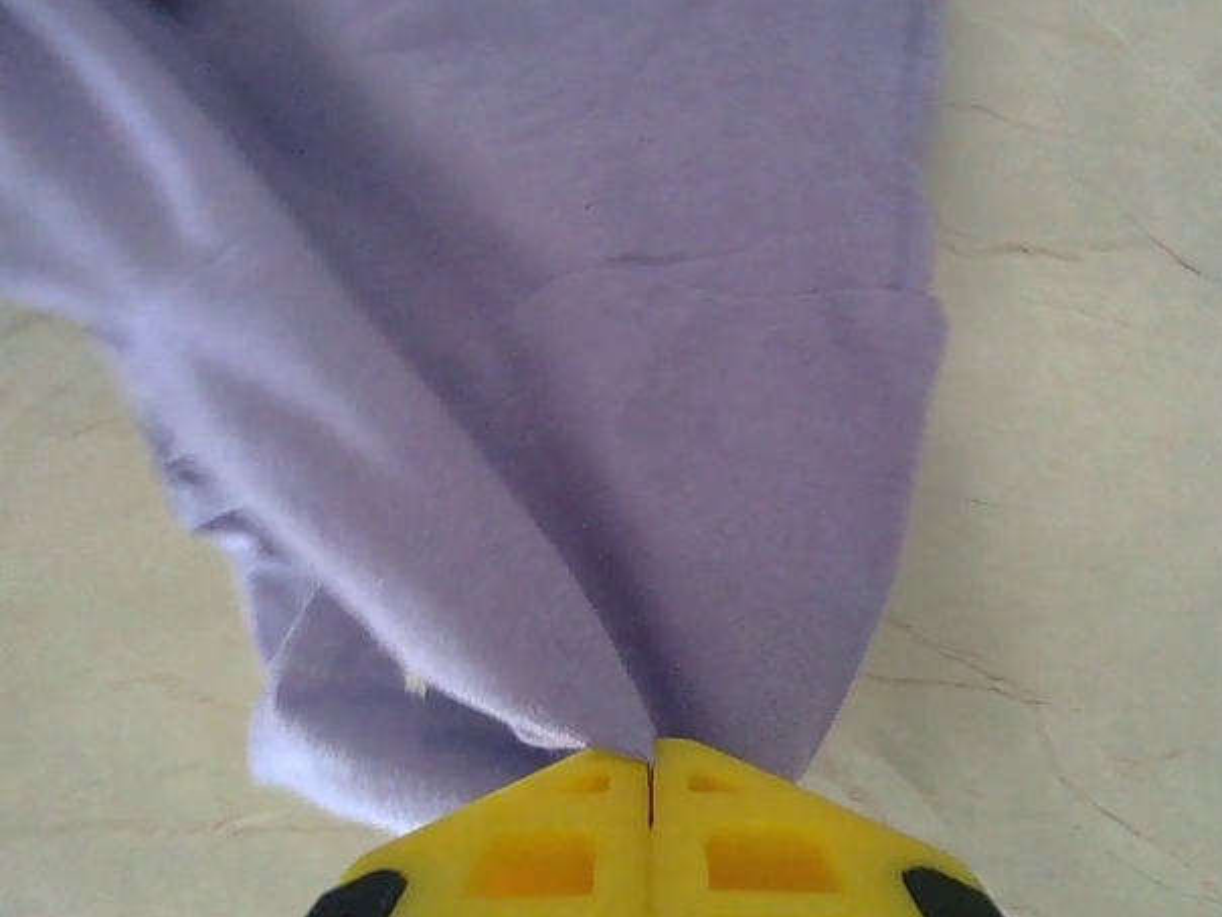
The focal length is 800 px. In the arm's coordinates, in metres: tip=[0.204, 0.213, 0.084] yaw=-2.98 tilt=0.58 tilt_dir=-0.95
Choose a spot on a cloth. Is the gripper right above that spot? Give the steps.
Cloth: pixel (514, 318)
Going straight down, the gripper lands at: (738, 689)
Error right in the picture ≈ -0.049 m
Error up in the picture ≈ 0.078 m
Picture right, in the arm's axes = (cos(yaw), sin(yaw)) = (cos(-2.98), sin(-2.98)) = (-0.987, -0.161)
Picture up, in the arm's axes = (-sin(yaw), cos(yaw)) = (0.161, -0.987)
Move = error right × picture right + error up × picture up = -0.049 × (-0.987, -0.161) + 0.078 × (0.161, -0.987) = (0.061, -0.069) m
Goal = tip + move = (0.204, 0.213) + (0.061, -0.069) = (0.265, 0.144) m
Length of the move = √(0.061² + (-0.069)²) = 0.092 m
Lined up (within 0.02 m)? 0.092 ≥ 0.02, so no
